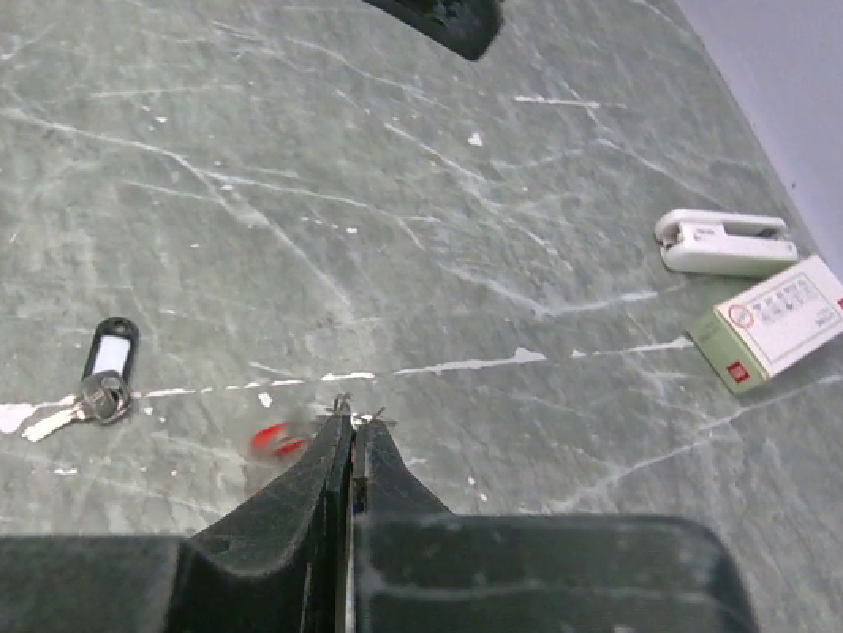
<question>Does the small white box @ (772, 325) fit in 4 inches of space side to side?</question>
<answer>yes</answer>
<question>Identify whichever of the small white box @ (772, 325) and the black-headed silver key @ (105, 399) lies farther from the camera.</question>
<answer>the small white box</answer>
